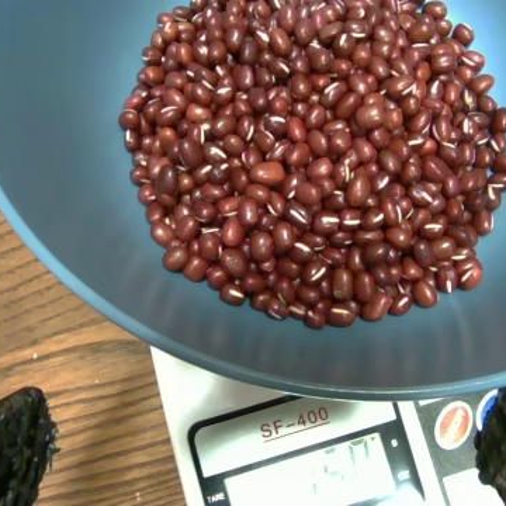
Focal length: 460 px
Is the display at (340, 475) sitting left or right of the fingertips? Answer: right
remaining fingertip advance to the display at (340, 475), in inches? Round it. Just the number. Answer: 1
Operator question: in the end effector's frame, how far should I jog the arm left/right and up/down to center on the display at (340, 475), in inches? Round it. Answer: 1 to the right; 2 down
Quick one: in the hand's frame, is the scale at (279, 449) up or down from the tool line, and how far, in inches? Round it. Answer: 2 down
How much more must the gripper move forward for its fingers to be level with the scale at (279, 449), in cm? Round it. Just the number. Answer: 3
